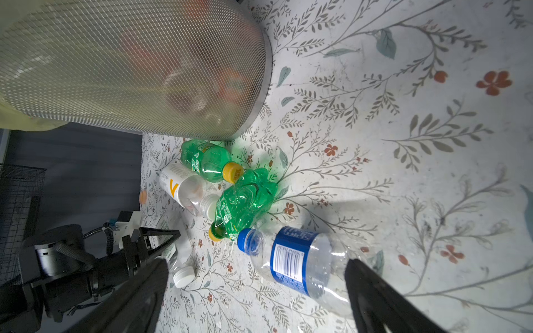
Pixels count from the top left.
1. To bring the green bottle located at 204,156 into the middle of the view after focusing on the blue-capped bottle located at 298,258, should I tell the operator to pan right or left?
A: left
B: right
A
2. With two side-by-side cameras at this spot, which would have the bigger pixel offset between views: the orange cap located at 232,171 or the blue-capped bottle located at 298,258?
A: the blue-capped bottle
B: the orange cap
A
3. In the camera image, is it false that the green bottle located at 204,156 isn't on the blue-capped bottle located at 298,258's left?
A: yes
B: no
A
